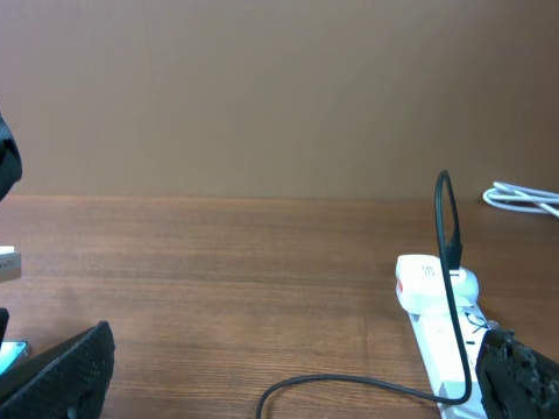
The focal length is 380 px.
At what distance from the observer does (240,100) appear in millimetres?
582

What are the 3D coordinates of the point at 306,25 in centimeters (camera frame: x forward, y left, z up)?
(52.9, -3.9, 26.1)

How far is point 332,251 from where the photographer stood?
48.6 centimetres

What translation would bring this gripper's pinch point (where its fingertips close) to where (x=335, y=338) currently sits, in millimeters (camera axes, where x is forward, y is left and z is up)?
(255, -49, -85)

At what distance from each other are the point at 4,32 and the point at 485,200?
31.00 inches

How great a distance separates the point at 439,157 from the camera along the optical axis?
0.602 meters

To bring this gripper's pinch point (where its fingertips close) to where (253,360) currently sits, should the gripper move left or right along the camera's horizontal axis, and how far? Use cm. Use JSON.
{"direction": "left", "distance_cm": 2.7}

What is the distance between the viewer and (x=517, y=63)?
20.97 inches

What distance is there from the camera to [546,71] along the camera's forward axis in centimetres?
53.4

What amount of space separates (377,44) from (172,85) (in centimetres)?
30.9

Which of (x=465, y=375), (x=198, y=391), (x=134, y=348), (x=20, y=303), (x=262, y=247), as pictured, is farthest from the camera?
(x=262, y=247)

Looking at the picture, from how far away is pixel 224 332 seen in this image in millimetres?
361

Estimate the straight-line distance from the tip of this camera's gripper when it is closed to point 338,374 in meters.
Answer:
0.244

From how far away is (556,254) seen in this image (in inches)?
18.61

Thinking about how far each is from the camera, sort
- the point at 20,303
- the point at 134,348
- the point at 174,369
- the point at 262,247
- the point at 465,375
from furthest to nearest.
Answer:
the point at 262,247 > the point at 20,303 > the point at 134,348 > the point at 174,369 > the point at 465,375

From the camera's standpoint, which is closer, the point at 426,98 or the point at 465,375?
the point at 465,375

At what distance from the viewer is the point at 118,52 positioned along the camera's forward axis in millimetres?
562

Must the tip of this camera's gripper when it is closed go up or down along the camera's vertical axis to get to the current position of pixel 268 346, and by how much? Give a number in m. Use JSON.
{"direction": "down", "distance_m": 0.090}

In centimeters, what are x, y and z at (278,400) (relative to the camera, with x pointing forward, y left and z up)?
(29.2, 0.0, -14.8)

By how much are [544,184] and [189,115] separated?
59.6 centimetres

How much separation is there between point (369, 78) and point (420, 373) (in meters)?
0.413

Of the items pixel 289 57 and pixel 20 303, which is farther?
pixel 289 57

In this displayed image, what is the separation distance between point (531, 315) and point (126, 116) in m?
0.604

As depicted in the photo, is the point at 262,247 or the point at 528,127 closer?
the point at 262,247

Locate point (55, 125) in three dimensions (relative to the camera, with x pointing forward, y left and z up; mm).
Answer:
(615, 357, 135)

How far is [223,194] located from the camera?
652 mm

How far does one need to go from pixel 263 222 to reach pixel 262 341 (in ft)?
0.779
